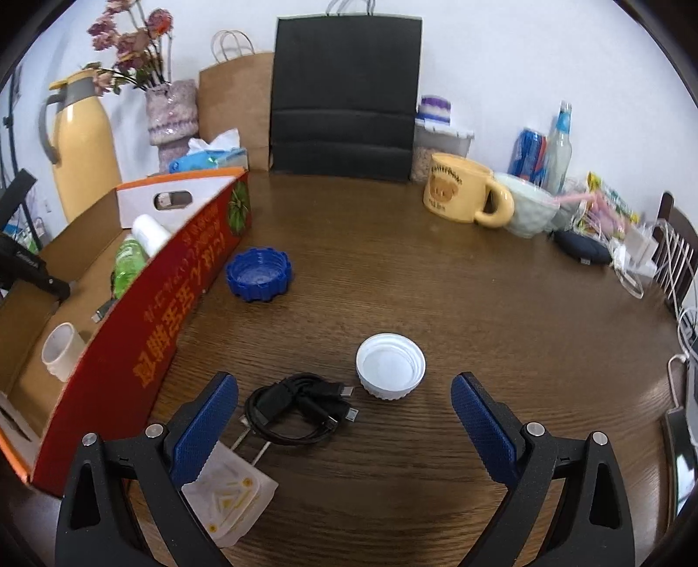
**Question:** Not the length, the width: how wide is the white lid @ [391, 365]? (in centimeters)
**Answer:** about 4.1 cm

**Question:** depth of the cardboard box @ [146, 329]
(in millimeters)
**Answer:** about 126 mm

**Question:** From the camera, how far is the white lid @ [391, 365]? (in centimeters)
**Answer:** about 15.1 cm

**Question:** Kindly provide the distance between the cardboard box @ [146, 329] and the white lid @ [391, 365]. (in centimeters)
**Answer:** about 14.7 cm

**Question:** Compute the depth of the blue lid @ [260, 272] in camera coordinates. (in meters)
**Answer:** about 0.219 m

